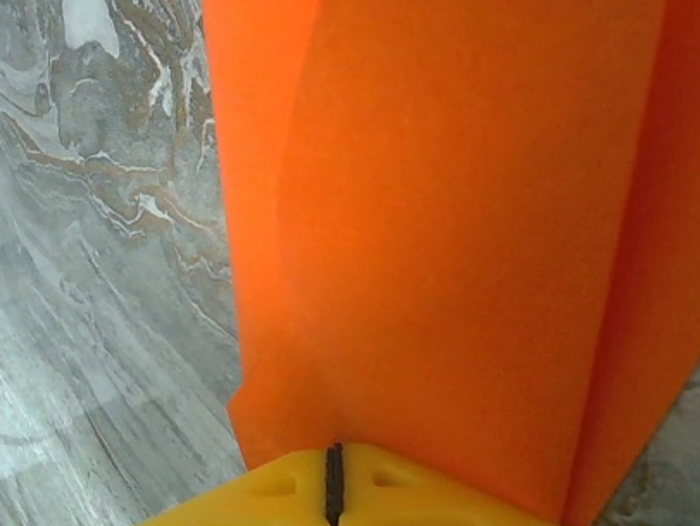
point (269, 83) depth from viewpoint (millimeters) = 82
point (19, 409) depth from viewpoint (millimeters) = 235
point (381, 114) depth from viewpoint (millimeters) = 70
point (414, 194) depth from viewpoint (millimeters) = 71
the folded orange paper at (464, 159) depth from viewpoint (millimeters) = 65
